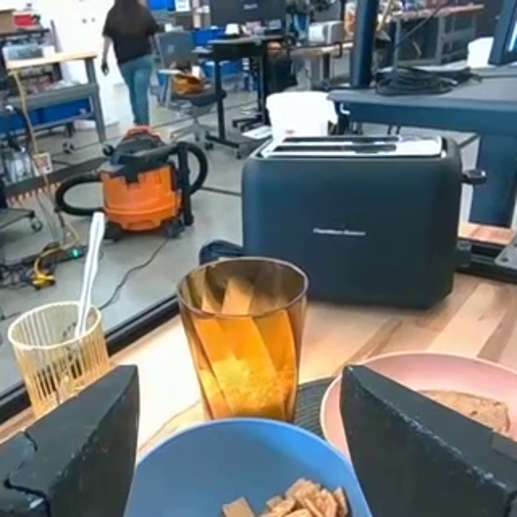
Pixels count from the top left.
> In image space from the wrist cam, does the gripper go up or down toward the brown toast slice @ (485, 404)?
Needs to go down.
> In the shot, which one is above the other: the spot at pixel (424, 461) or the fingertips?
In the shot, the fingertips are above the spot at pixel (424, 461).
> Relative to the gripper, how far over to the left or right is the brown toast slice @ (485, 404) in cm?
For the brown toast slice @ (485, 404): 23.9 centimetres to the right.
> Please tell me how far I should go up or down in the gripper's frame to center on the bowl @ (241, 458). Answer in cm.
The up/down offset of the bowl @ (241, 458) from the tool axis, in the gripper frame, is 17.7 centimetres down.
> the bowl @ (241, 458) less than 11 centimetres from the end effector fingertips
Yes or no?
no
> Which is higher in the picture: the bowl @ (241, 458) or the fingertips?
The fingertips are higher in the picture.
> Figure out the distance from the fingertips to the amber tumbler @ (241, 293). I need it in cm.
Distance is 29.5 centimetres.
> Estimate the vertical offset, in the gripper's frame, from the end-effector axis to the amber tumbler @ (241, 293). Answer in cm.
The up/down offset of the amber tumbler @ (241, 293) from the tool axis, in the gripper's own frame, is 8.0 centimetres down.
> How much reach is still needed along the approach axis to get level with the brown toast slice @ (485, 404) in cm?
29.2 centimetres.
